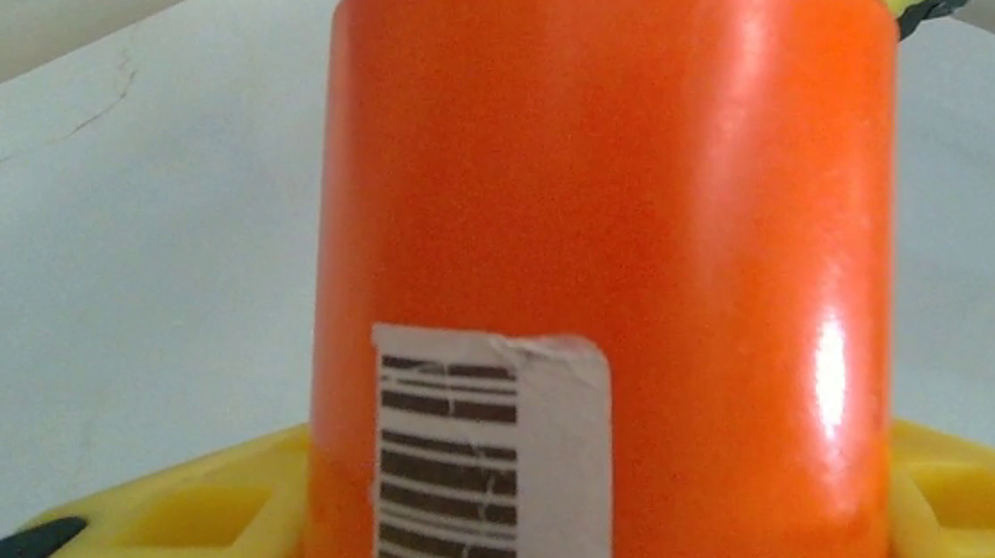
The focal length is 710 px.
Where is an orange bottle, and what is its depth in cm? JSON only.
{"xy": [602, 338], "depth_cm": 5.2}
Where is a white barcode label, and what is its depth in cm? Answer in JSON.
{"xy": [494, 426], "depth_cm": 5.2}
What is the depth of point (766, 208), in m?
0.054
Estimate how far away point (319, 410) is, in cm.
6.3
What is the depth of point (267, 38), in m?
0.469
